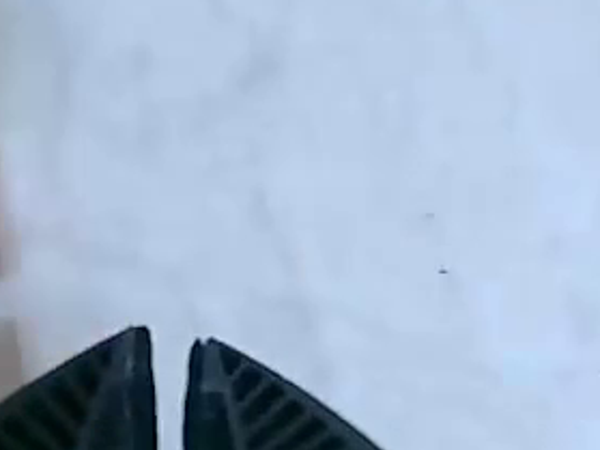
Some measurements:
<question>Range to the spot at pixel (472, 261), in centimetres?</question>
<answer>It's roughly 19.2 centimetres from the lens.</answer>
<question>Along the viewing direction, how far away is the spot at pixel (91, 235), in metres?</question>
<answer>It's roughly 0.177 metres from the lens.</answer>
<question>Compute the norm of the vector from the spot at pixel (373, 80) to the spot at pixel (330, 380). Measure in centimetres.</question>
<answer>7.0 centimetres</answer>
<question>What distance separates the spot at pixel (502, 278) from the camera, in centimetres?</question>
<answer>Roughly 19.6 centimetres from the viewpoint.</answer>
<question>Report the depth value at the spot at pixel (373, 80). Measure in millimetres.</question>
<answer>The depth is 166 millimetres.</answer>
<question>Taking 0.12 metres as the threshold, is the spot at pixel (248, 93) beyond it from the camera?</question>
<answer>yes</answer>
